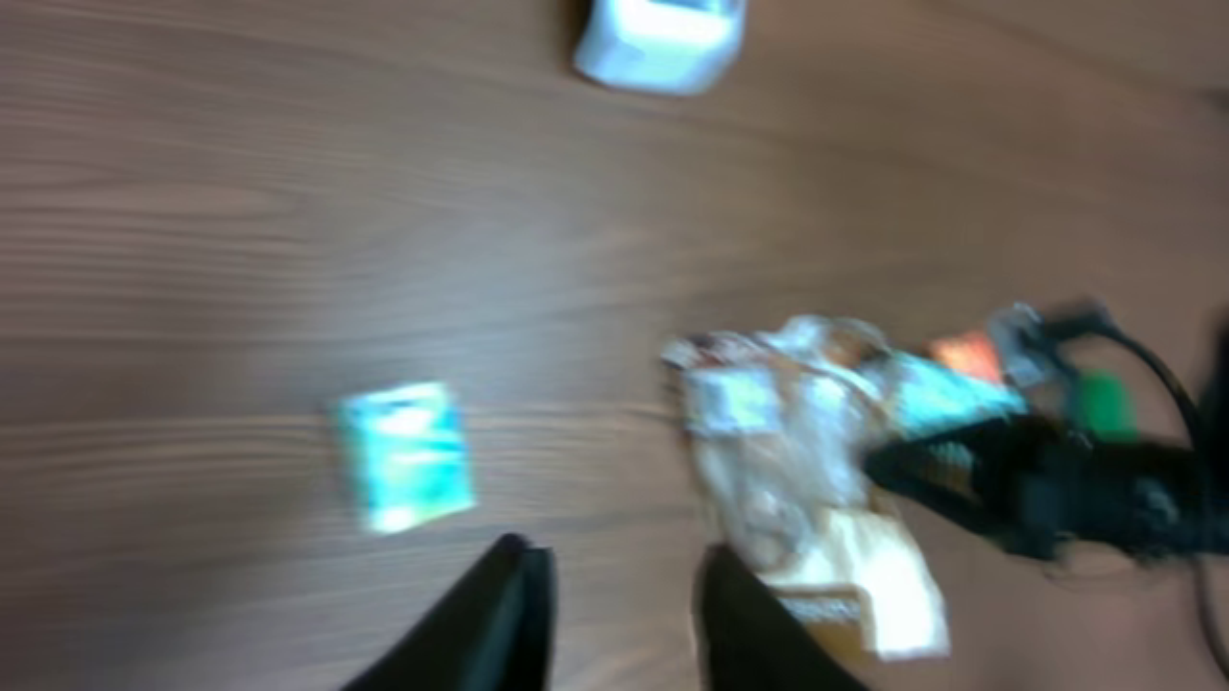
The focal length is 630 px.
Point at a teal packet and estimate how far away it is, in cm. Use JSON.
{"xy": [408, 452], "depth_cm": 33.4}
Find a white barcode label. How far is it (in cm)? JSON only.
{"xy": [732, 392], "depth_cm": 43.8}
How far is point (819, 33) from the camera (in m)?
0.517
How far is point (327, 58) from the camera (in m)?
0.356
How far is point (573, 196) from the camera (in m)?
0.415
